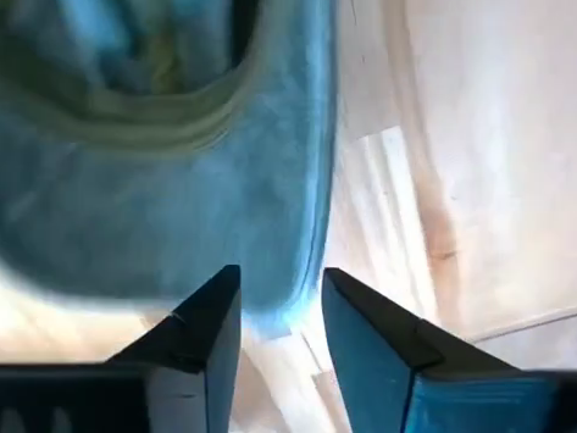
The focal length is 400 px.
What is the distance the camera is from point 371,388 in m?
0.077

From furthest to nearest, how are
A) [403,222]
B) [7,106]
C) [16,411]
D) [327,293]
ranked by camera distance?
1. [403,222]
2. [7,106]
3. [327,293]
4. [16,411]

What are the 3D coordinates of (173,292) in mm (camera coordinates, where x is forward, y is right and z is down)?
(219, -65, 43)

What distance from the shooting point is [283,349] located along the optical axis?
0.257 m

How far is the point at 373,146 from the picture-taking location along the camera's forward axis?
0.192m

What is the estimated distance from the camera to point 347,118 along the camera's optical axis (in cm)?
18.4

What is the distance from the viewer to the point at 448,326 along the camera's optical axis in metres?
0.251

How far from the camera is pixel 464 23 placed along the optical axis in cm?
16.8

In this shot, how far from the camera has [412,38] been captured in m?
0.169

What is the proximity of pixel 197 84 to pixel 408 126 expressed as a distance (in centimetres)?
9.8

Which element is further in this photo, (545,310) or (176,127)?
(545,310)

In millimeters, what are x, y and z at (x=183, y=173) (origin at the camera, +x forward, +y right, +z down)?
(192, -52, -21)

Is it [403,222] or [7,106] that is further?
[403,222]

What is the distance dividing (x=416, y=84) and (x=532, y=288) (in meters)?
0.143

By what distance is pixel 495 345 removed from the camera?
0.261m

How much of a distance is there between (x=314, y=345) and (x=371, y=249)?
0.263 ft

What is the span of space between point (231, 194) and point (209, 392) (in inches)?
5.70

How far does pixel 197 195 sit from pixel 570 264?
208 mm

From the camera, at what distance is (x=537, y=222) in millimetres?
217

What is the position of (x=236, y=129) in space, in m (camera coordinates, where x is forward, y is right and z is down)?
(0.181, -0.025, -0.040)

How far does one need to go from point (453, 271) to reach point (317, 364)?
0.106 metres

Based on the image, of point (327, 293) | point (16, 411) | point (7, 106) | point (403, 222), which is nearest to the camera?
point (16, 411)
